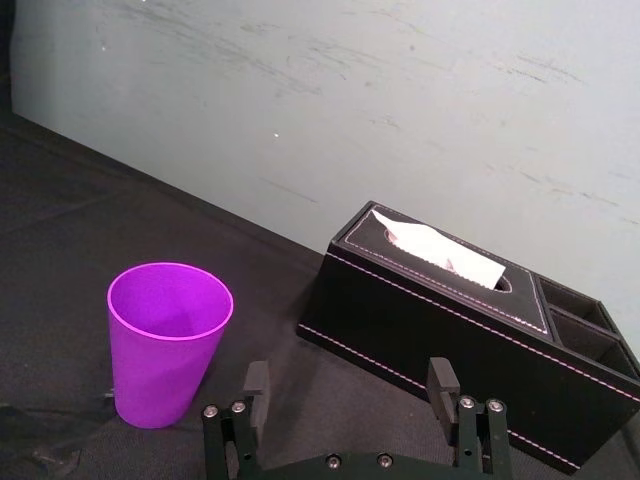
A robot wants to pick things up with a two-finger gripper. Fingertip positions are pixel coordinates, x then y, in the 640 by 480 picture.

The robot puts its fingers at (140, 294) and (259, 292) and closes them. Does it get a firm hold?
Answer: No

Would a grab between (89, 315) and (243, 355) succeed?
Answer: Yes

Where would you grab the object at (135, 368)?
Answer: [[84, 328], [242, 340]]

